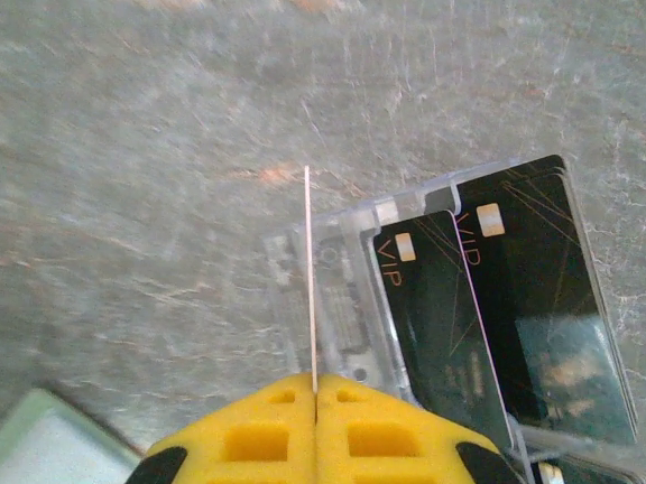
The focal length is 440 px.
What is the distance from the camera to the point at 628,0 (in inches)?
9.75

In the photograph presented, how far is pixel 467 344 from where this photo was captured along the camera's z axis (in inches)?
6.18

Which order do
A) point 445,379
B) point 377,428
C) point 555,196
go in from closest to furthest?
point 377,428 < point 555,196 < point 445,379

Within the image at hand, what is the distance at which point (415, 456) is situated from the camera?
6.9cm

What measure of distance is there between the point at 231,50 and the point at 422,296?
173mm

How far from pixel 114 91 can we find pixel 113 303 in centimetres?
11.8

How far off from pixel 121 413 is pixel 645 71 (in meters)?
0.35

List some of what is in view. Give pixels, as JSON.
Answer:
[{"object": "thin pale credit card", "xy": [312, 278]}]

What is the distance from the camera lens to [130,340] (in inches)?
9.47

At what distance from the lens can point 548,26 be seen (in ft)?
0.81

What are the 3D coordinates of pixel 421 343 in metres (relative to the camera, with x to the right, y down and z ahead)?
(0.039, 0.040, 0.175)

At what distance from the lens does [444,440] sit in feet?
0.21

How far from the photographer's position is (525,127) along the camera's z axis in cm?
24.6

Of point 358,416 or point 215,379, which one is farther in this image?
point 215,379

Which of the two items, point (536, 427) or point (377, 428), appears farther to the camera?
point (536, 427)

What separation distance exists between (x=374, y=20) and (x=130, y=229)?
0.591 ft

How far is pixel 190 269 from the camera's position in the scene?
24.1cm

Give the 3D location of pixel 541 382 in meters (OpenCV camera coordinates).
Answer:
(0.073, 0.047, 0.149)
